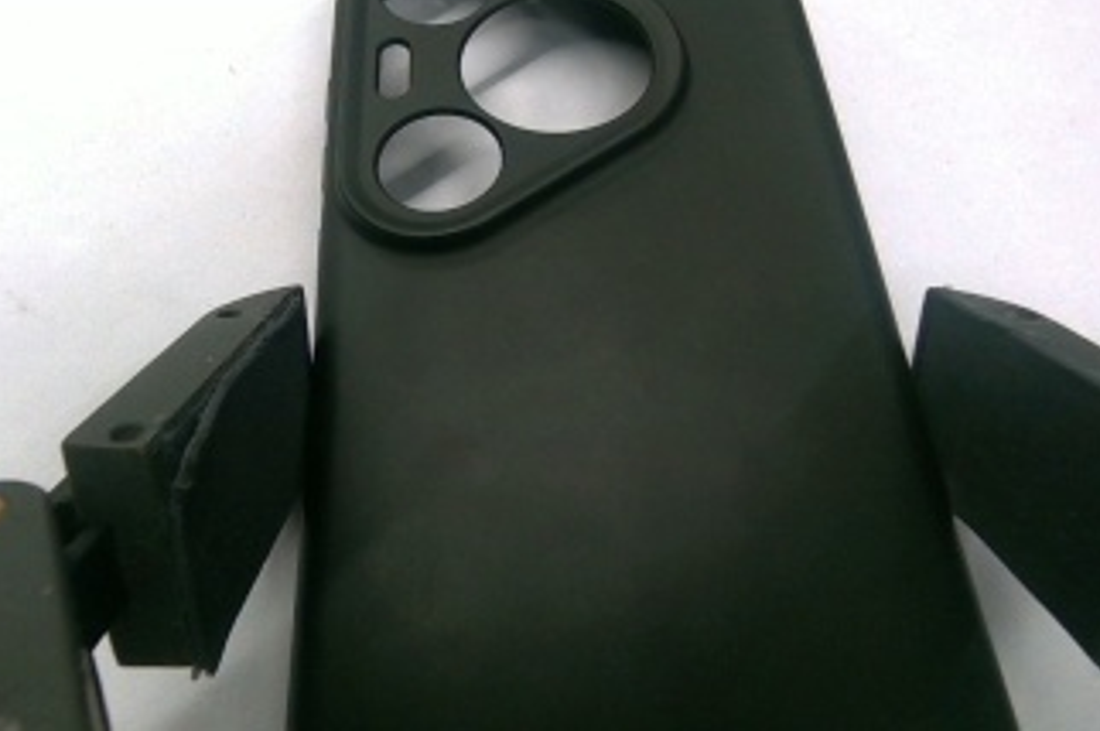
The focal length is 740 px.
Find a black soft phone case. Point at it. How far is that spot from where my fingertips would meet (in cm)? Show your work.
Where the fingertips would meet: pixel (599, 334), depth ≈ 11.2 cm
Black soft phone case: pixel (630, 538), depth ≈ 7.8 cm
Ahead = object depth - fingertip depth = 7.8 - 11.2 = -3.4 cm
Right of the fingertips ≈ 0.0 cm
Down from the fingertips ≈ 2.1 cm
Distance = √(ahead² + right² + down²) = √((-3.4)² + 0.0² + 2.1²) = 4.0 cm
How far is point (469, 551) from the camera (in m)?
0.08
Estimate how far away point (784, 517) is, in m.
0.08
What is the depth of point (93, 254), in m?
0.12
